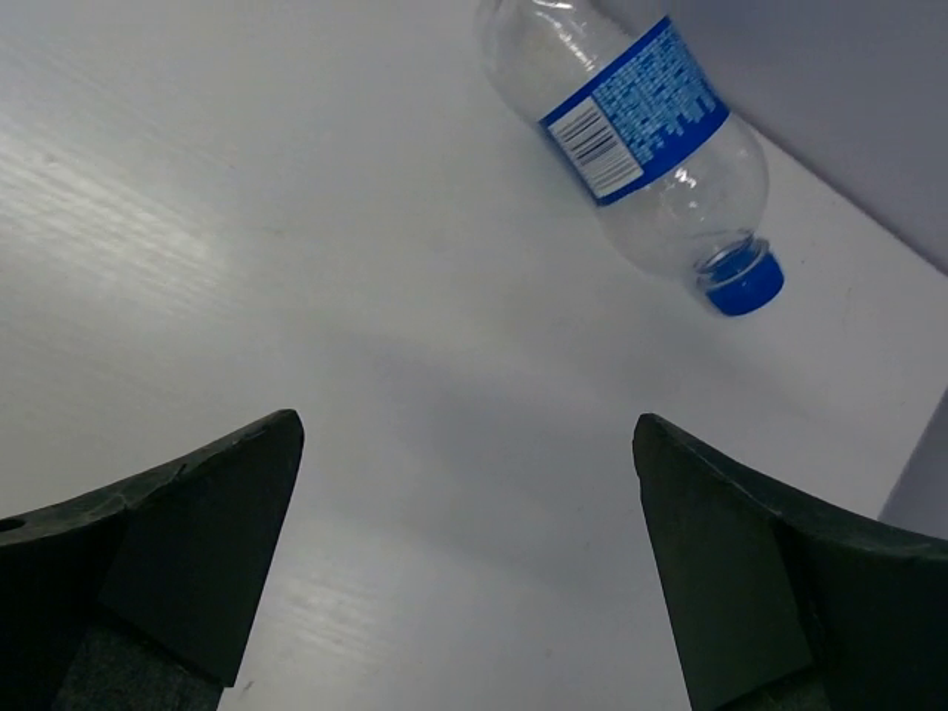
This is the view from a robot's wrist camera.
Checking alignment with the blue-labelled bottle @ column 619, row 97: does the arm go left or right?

right

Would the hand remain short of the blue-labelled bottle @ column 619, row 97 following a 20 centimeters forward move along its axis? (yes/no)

no

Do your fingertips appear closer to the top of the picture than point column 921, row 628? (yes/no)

yes

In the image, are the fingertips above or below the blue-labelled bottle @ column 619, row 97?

below

